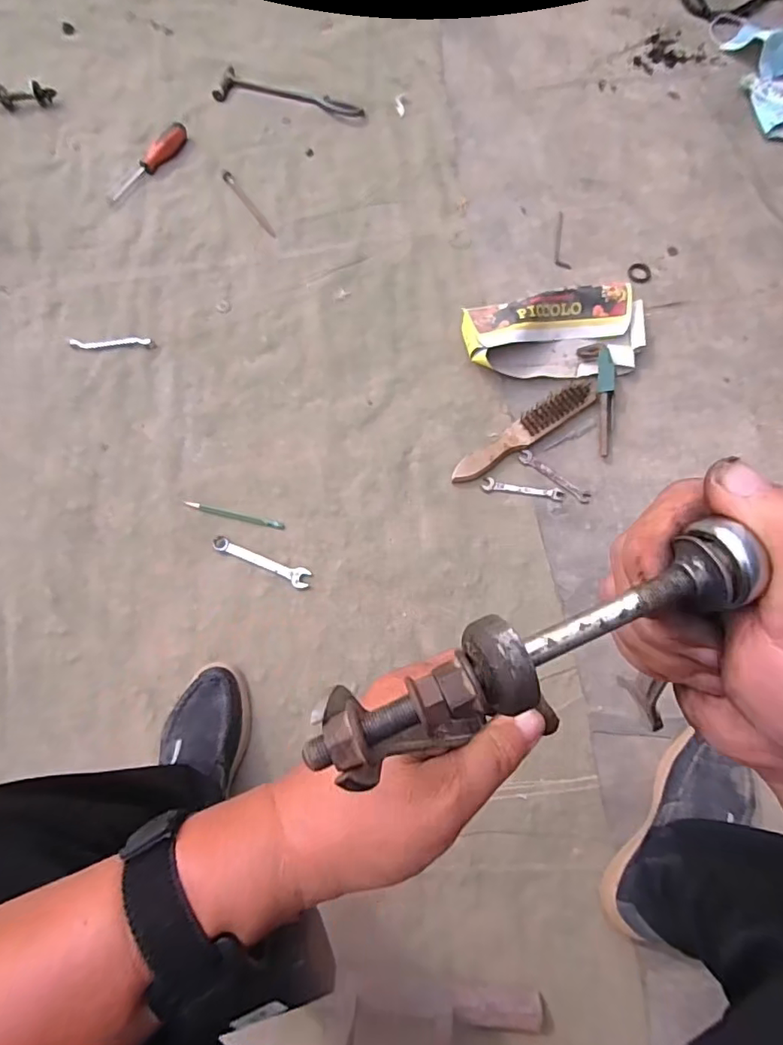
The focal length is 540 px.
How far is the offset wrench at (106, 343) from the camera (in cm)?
89.5
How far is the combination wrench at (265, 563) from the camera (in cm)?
79.6
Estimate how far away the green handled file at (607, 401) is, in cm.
82.9
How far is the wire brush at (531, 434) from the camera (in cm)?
82.2
